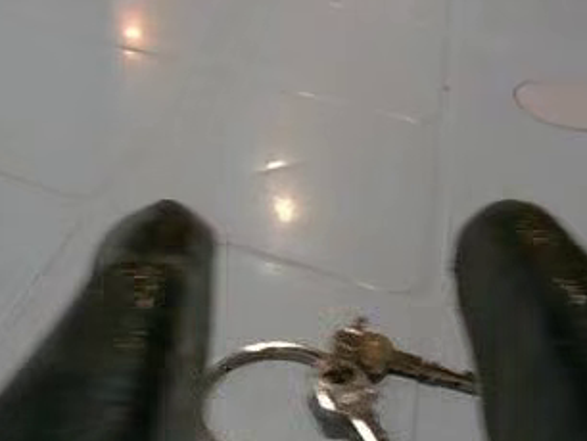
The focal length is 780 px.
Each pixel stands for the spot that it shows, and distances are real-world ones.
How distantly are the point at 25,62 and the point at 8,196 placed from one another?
0.347 ft

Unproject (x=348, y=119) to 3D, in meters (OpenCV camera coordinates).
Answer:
(0.021, -0.042, 0.320)

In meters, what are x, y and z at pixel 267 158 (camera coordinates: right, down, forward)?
(-0.011, -0.024, 0.290)

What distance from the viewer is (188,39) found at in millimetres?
372

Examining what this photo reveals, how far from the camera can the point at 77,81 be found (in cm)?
32.6

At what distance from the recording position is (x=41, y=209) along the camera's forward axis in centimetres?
25.1

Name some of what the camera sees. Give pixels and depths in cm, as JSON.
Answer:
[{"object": "ringed keys", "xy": [317, 405], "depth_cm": 19.6}]

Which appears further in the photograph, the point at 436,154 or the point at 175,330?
the point at 436,154

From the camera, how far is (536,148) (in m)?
0.314

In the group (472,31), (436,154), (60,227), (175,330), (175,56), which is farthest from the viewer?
(472,31)

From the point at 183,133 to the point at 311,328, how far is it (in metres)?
0.114

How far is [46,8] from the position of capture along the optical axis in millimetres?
386

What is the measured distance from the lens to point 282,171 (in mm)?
284

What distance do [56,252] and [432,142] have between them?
0.154 metres

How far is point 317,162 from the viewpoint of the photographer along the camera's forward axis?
0.291m

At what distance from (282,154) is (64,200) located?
0.274ft

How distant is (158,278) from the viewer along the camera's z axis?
0.256 ft

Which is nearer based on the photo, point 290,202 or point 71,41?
point 290,202
